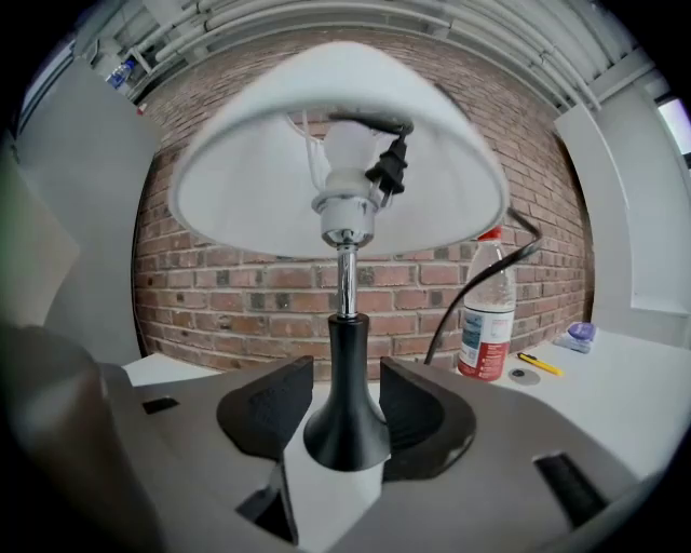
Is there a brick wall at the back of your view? Yes, there is.
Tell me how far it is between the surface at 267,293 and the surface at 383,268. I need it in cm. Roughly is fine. 28 cm.
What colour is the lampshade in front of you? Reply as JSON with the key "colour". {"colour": "white"}
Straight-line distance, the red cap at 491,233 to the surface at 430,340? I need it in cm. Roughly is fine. 30 cm.
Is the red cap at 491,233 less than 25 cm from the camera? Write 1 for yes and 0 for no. 1
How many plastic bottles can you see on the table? Just one bottle.
